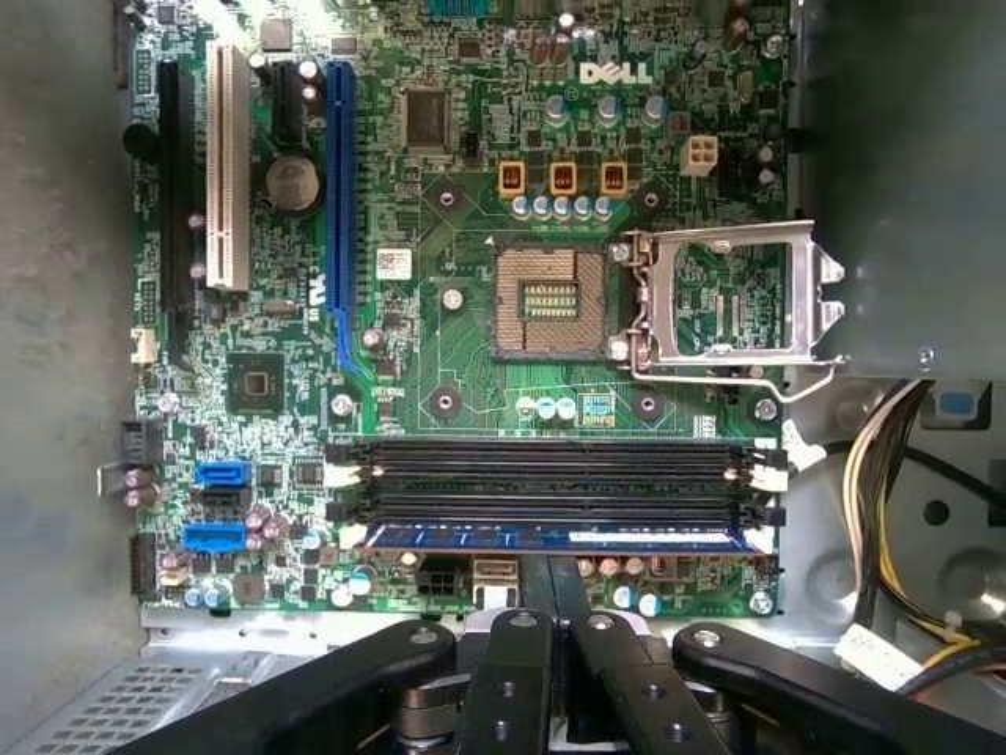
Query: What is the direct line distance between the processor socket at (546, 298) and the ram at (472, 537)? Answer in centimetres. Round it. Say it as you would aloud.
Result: Nine centimetres.
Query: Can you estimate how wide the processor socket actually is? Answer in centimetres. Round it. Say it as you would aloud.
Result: Four centimetres.
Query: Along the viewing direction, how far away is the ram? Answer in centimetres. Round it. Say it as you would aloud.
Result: Twenty-two centimetres.
